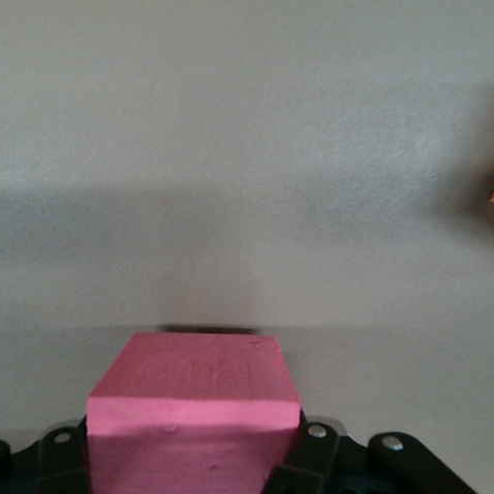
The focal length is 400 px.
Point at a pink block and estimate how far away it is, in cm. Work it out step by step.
Position in the image: (192, 414)
Endpoints: (86, 413), (298, 413)
Size in pixels = 298 - 86 = 212 px
Real size ≈ 5.9 cm
Distance from the camera = focal length · real size / size in pixels = 400 · 5.9 / 212 = 11.1 cm
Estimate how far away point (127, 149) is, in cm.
17.0
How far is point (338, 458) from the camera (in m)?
0.104
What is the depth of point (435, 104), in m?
0.164
